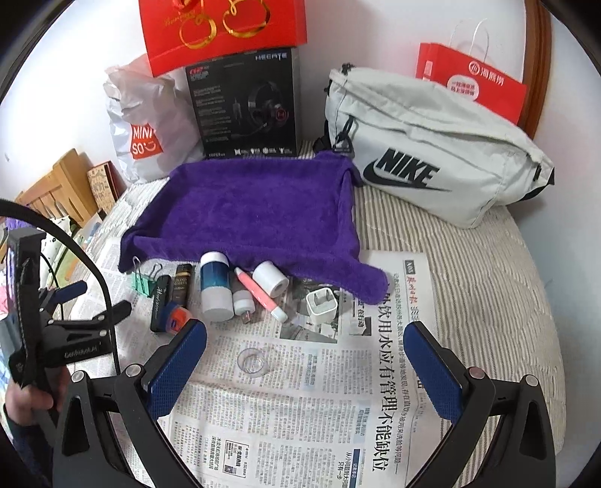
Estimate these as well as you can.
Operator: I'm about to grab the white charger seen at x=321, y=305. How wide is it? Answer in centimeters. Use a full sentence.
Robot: Edge to edge, the white charger seen at x=321, y=305 spans 3.2 centimeters.
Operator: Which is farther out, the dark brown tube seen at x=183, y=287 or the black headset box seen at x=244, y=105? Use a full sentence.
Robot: Of the dark brown tube seen at x=183, y=287 and the black headset box seen at x=244, y=105, the one with the larger depth is the black headset box.
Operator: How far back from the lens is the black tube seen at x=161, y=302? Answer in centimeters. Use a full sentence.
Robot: The z-distance from the camera to the black tube seen at x=161, y=302 is 24.4 centimeters.
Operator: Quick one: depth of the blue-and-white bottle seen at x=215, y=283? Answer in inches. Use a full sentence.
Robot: The blue-and-white bottle seen at x=215, y=283 is at a depth of 9.2 inches.
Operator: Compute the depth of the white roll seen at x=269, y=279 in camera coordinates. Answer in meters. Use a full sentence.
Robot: The white roll seen at x=269, y=279 appears at a camera distance of 0.244 meters.
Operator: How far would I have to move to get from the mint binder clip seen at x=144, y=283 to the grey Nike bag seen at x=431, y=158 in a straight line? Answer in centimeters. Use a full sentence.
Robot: As the crow flies, the mint binder clip seen at x=144, y=283 to the grey Nike bag seen at x=431, y=158 is 43.2 centimeters.
